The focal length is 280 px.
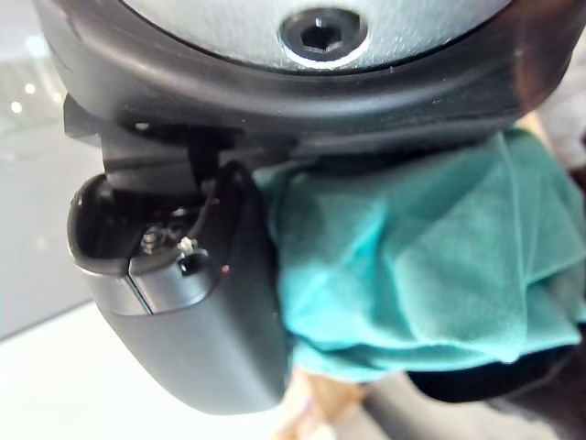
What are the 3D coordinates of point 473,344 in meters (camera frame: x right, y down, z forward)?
(0.046, 0.031, 0.072)

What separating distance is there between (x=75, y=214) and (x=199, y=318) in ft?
0.117

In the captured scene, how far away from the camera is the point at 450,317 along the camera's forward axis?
71mm

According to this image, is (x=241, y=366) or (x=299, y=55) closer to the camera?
(x=299, y=55)

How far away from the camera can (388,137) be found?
2.52 inches

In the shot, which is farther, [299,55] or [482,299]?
[482,299]

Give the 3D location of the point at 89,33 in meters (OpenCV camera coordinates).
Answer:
(-0.031, -0.028, 0.040)

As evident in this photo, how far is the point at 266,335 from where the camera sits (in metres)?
0.076

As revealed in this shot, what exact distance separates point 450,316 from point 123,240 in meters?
0.080

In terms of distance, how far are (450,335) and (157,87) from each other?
0.286 feet

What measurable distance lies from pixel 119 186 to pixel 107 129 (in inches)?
0.48

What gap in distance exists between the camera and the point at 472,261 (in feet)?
0.228

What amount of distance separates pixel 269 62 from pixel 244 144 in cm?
2.1

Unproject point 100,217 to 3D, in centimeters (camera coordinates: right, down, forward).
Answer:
(-4.4, -0.1, 6.2)

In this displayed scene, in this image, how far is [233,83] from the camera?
0.049 meters

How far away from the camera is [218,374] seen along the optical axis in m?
0.070

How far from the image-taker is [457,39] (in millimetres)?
47

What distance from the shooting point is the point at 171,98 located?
51 millimetres

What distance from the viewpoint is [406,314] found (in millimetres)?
74
